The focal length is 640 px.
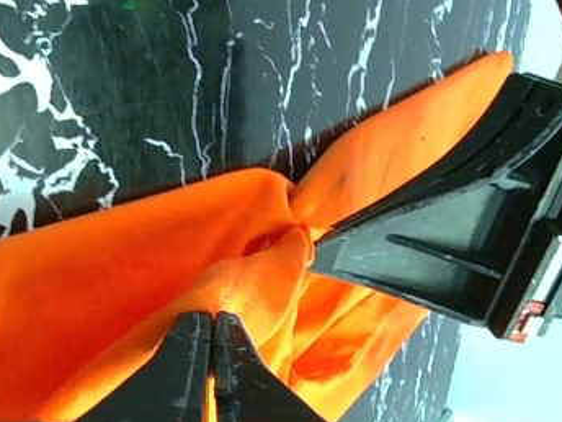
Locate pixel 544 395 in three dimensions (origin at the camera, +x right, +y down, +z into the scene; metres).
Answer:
(0.318, 0.224, 0.791)

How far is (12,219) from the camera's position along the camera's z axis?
0.540 ft

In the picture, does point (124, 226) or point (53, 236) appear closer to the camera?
point (53, 236)

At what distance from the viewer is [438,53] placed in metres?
0.44

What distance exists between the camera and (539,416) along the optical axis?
80.4 centimetres

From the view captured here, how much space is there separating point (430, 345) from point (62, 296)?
515 millimetres

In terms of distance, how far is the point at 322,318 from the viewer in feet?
1.05

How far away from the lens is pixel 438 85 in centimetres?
44.4

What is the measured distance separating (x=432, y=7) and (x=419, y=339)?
306 millimetres

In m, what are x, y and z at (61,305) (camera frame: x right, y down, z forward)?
(-0.062, 0.027, 0.175)

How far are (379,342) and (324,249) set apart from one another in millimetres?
183

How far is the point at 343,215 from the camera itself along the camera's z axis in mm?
317

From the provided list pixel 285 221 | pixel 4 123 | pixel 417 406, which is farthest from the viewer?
pixel 417 406

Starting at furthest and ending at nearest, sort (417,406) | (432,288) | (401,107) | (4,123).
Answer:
(417,406) → (401,107) → (432,288) → (4,123)

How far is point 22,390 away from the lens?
16.7cm

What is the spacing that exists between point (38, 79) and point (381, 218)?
15.4 centimetres

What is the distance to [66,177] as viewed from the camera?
0.584 ft

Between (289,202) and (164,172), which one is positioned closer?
(164,172)

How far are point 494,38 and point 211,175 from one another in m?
0.39

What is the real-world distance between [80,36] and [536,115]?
179 millimetres

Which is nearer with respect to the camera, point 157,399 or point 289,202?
point 157,399

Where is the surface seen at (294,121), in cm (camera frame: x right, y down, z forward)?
(0.6, -3.9, 28.7)

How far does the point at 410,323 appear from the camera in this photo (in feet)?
1.65
